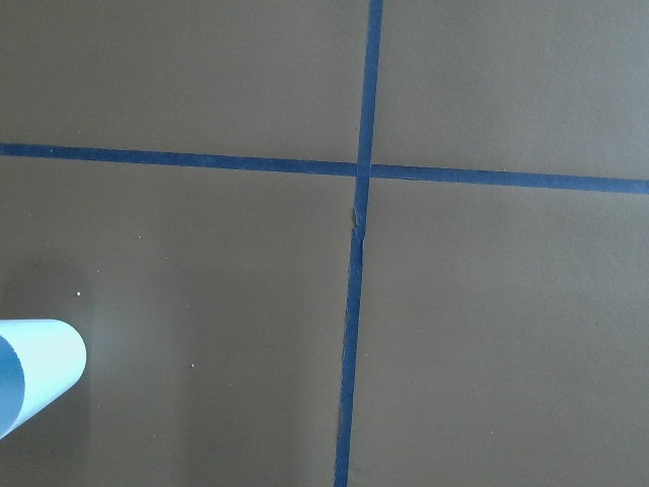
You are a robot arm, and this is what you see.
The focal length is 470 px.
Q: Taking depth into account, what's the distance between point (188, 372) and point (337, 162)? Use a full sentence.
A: Taking depth into account, point (188, 372) and point (337, 162) are 19.7 centimeters apart.
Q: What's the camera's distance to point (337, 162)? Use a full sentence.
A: Seen from the camera, point (337, 162) lies at a depth of 35.5 centimeters.
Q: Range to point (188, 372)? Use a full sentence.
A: The depth of point (188, 372) is 36.0 centimeters.
